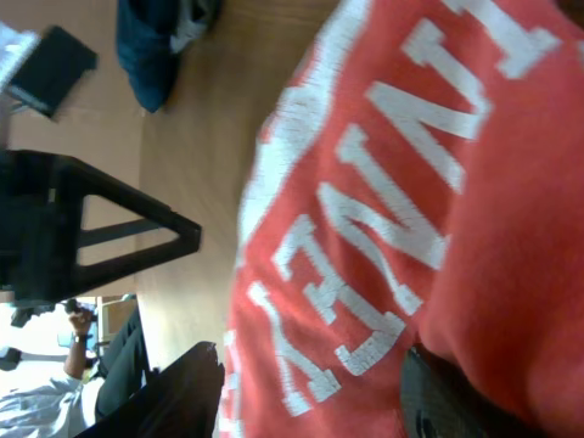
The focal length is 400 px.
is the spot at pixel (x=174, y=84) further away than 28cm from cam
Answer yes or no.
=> Yes.
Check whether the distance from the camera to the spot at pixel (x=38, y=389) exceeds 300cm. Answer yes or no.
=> No.
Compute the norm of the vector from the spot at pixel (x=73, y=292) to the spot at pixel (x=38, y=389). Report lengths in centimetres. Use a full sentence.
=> Measured point to point, the spot at pixel (x=73, y=292) and the spot at pixel (x=38, y=389) are 194.1cm apart.
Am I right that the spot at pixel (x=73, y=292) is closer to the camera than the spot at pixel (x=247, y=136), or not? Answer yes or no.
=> Yes.
